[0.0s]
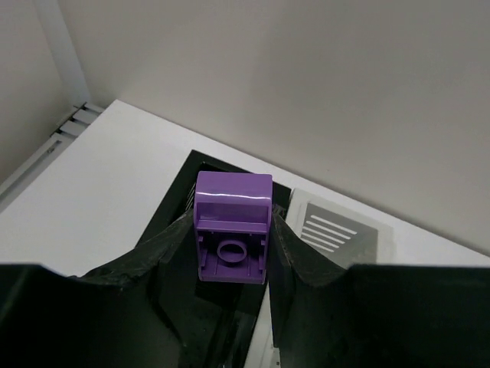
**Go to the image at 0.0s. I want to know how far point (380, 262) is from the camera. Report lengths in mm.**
273 mm

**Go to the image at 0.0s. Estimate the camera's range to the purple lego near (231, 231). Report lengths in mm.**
127 mm

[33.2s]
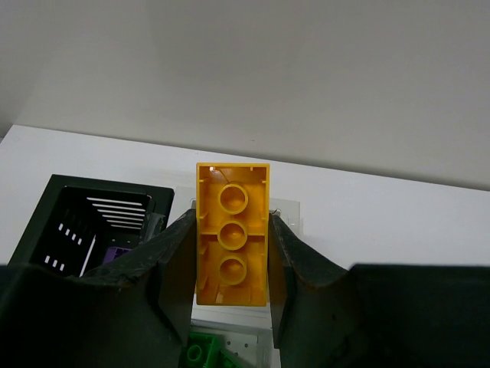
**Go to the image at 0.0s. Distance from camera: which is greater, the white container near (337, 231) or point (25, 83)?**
point (25, 83)

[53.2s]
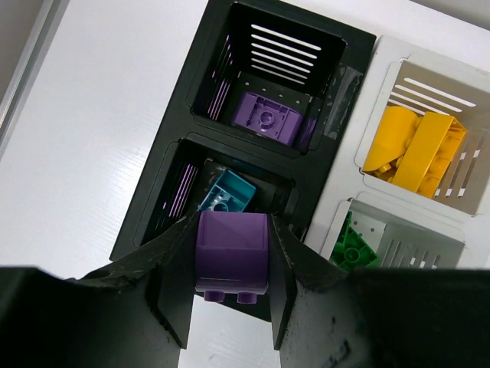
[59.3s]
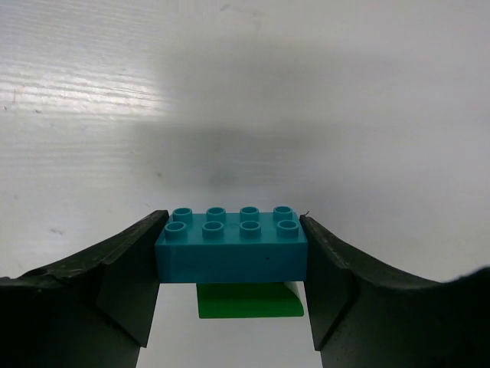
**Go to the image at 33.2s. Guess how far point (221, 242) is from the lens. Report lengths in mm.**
129 mm

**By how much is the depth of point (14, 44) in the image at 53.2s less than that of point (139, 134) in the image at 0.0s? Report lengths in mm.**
122 mm

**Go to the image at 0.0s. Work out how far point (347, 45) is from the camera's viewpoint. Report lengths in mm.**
312 mm

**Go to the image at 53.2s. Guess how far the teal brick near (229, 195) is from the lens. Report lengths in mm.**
263 mm

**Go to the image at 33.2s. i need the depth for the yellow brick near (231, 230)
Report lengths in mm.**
135 mm

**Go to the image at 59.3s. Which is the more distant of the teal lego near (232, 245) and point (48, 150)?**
point (48, 150)

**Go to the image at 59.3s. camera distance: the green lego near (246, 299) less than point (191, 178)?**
yes

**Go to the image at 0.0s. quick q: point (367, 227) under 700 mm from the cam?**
yes

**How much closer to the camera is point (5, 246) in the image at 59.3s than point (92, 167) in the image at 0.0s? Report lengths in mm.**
216 mm

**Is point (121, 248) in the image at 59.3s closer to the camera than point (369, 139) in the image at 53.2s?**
yes

